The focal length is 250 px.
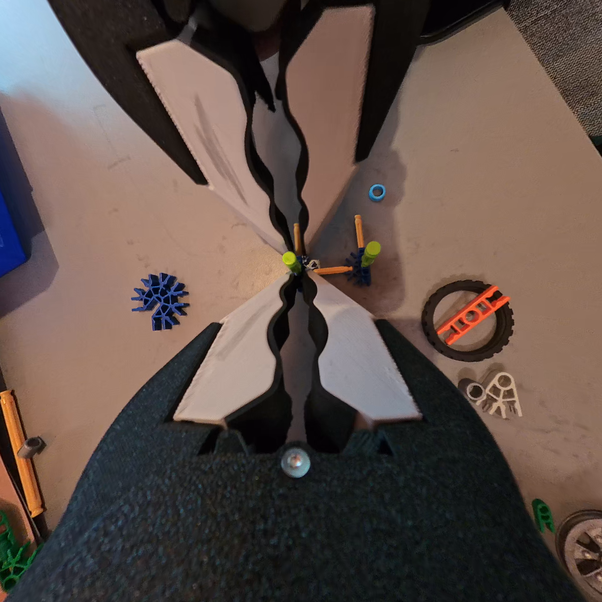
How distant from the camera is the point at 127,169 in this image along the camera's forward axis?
0.18m

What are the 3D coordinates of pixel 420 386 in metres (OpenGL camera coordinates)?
(0.034, -0.024, -0.071)

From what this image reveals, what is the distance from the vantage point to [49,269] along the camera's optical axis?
0.602 ft

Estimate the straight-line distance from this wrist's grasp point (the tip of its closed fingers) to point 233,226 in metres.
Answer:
0.06

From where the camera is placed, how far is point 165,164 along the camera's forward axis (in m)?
0.18

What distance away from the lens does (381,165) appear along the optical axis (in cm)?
15.6

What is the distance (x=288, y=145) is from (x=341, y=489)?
0.18m

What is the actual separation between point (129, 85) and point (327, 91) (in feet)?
0.19

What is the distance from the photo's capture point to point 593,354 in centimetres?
13.4

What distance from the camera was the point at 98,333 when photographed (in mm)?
175

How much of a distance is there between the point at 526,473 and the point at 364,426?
14.1 cm

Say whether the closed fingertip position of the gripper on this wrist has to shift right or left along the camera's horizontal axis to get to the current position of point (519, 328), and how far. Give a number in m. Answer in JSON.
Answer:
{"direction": "right", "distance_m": 0.121}

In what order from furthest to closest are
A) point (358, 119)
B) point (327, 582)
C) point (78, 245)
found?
1. point (78, 245)
2. point (358, 119)
3. point (327, 582)

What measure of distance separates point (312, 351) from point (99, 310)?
151mm

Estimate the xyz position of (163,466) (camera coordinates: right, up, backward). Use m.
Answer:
(-0.029, -0.035, -0.054)

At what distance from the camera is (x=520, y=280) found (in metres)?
0.14

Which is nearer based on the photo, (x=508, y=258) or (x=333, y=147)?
(x=333, y=147)

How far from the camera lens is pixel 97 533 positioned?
0.138 feet

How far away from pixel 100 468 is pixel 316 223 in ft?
0.36

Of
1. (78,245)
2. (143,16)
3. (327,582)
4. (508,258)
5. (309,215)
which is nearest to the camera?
(327,582)

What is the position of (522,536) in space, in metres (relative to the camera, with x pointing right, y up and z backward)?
(0.039, -0.042, -0.045)

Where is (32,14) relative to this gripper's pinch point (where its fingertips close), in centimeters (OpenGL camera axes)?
(-21.2, 21.1, -4.8)

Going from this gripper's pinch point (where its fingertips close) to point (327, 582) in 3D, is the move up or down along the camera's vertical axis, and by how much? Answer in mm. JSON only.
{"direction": "down", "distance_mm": 57}

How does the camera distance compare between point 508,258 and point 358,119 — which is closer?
point 358,119

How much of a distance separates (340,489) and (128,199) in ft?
0.70

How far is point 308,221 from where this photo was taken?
119 millimetres

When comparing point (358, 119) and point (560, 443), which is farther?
point (560, 443)
